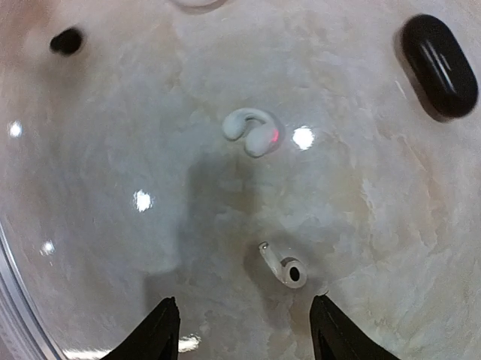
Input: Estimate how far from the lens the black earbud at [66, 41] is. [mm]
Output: 134 mm or so.
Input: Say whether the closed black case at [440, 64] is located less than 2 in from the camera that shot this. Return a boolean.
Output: False
